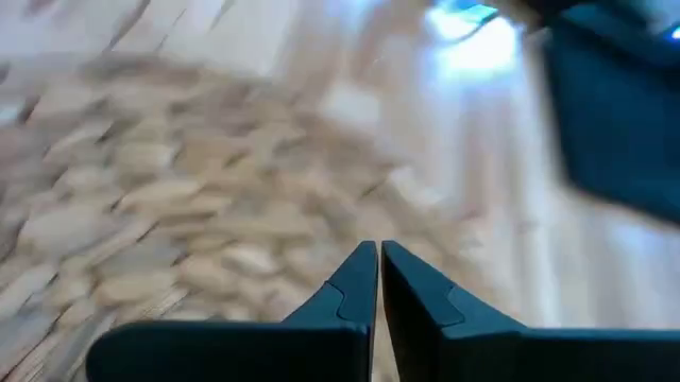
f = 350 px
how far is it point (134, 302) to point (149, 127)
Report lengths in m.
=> 0.093 meters
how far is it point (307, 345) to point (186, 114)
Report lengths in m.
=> 0.196 meters
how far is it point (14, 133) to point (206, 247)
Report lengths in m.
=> 0.103 meters
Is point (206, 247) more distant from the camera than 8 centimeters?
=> Yes
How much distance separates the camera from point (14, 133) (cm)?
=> 16.0 centimeters
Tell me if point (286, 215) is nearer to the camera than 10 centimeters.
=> No
